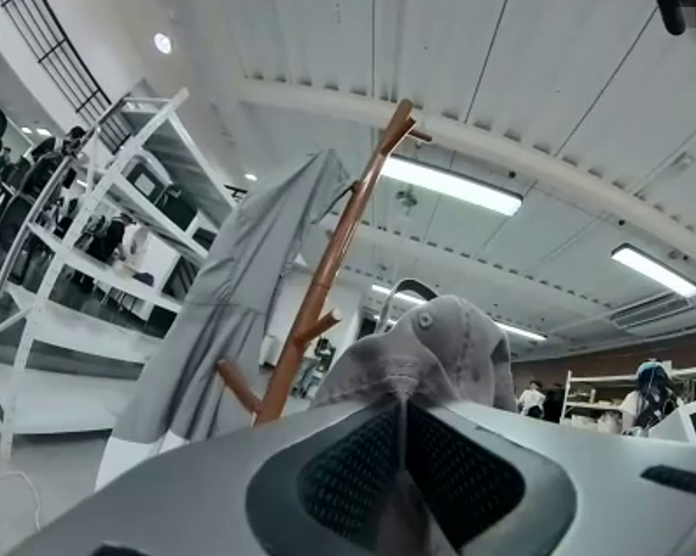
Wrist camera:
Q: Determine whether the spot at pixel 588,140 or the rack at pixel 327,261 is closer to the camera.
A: the rack at pixel 327,261
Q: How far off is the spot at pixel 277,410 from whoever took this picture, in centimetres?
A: around 36.1 centimetres
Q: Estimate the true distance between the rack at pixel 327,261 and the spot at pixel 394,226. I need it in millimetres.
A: around 3169 millimetres
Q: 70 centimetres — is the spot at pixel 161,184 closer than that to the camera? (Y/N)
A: N
